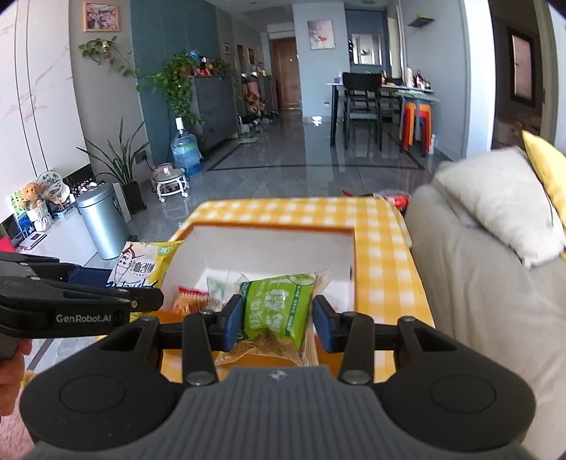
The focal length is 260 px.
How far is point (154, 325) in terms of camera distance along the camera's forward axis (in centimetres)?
8.1

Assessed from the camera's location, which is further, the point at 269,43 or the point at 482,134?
the point at 269,43

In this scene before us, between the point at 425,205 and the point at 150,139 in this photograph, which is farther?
the point at 150,139

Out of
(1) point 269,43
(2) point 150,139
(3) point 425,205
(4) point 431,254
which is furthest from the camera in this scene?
(1) point 269,43

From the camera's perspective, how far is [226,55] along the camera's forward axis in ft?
11.617

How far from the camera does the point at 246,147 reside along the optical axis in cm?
311.3

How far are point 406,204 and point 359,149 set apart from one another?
1924 mm

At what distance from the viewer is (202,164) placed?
2.667 m

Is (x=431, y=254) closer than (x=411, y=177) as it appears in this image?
Yes

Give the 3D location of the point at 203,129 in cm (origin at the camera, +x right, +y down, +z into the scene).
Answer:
(-83.2, -118.3, 261.9)

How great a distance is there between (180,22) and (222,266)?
3286mm

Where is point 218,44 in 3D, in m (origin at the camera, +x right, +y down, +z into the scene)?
(-0.948, -3.016, 3.211)

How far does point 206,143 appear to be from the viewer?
2.727 metres

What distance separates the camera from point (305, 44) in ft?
12.245

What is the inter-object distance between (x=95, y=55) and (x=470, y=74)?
2948 mm

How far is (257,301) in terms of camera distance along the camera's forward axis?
0.448 feet

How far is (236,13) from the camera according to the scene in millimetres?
3484

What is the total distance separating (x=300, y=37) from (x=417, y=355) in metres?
5.091

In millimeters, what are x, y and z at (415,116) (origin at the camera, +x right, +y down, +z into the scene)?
(1338, -1206, 2166)

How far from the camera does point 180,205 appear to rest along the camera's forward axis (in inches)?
72.51

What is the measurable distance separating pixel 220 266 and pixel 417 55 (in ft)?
11.610

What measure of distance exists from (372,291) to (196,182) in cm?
208.4

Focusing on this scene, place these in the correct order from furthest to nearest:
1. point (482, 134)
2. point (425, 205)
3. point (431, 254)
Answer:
point (482, 134)
point (425, 205)
point (431, 254)
